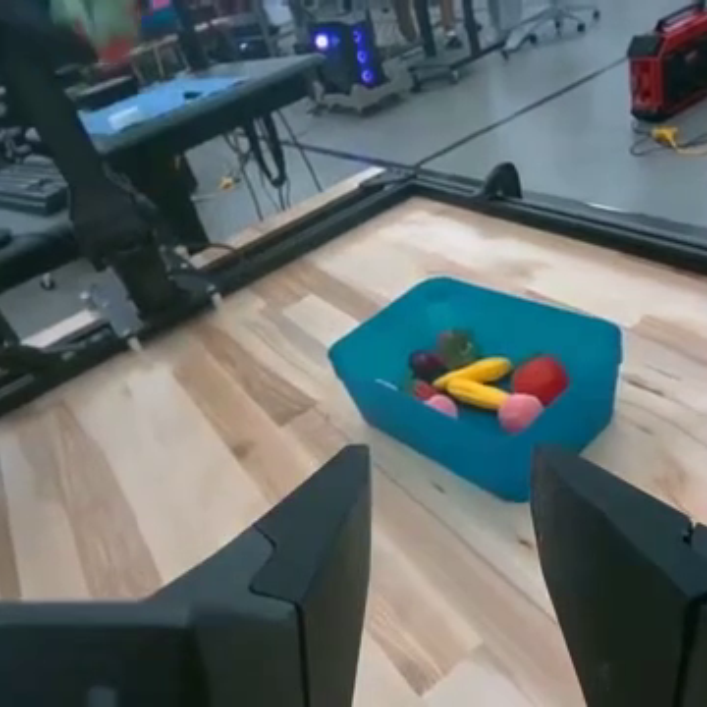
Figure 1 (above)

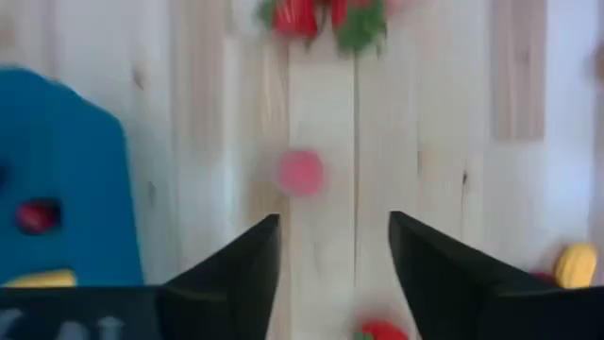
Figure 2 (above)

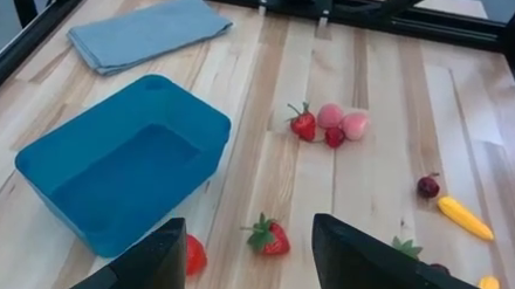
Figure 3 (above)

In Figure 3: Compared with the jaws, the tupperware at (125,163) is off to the left.
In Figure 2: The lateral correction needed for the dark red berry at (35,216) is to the left.
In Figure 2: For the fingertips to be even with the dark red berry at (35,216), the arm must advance 2.9 inches.
